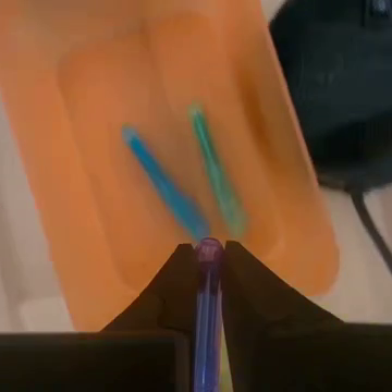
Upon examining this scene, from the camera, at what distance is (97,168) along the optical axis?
22.7 centimetres

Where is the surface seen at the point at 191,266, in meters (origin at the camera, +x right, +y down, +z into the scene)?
(-0.001, 0.017, 0.087)

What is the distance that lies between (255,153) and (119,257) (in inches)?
4.35

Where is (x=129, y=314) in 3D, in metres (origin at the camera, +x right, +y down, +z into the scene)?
(-0.012, 0.021, 0.062)

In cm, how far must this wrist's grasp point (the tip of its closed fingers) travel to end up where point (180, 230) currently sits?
11.9

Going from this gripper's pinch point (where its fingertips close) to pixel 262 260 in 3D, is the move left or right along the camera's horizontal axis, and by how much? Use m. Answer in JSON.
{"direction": "right", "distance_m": 0.039}

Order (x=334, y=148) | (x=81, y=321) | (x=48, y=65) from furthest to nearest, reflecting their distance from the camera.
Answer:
(x=48, y=65), (x=334, y=148), (x=81, y=321)

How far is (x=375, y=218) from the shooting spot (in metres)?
0.229

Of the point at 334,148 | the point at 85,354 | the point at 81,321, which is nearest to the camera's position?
the point at 85,354

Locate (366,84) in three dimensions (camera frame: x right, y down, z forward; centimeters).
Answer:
(9.2, -6.1, 19.8)

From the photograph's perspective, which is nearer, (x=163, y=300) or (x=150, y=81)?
(x=163, y=300)

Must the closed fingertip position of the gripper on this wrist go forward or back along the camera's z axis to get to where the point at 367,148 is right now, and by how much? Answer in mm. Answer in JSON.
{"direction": "forward", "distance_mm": 77}

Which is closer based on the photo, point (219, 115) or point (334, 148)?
point (334, 148)

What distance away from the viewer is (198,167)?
8.97 inches

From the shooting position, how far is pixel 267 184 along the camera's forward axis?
8.98 inches

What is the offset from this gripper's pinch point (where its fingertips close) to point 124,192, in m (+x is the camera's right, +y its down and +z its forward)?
(-0.050, -0.022, 0.118)

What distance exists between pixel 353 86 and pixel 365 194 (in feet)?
0.227

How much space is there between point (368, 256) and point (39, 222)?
0.701 ft

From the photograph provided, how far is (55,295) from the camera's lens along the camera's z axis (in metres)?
0.229

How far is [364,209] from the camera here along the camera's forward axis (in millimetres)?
229

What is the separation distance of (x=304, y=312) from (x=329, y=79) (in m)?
0.166

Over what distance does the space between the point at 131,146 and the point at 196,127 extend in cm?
4.3

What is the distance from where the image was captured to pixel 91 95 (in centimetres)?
22.6

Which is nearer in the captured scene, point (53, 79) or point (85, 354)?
point (85, 354)

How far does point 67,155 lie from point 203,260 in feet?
0.523

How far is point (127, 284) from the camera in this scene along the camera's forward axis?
22.8 centimetres

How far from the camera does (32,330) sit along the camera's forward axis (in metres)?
0.228
